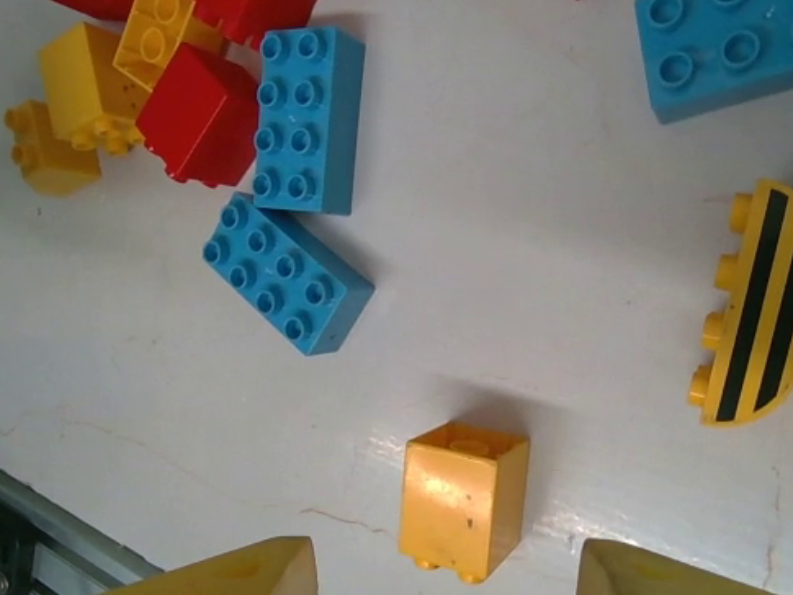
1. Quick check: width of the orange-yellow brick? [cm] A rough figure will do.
4 centimeters
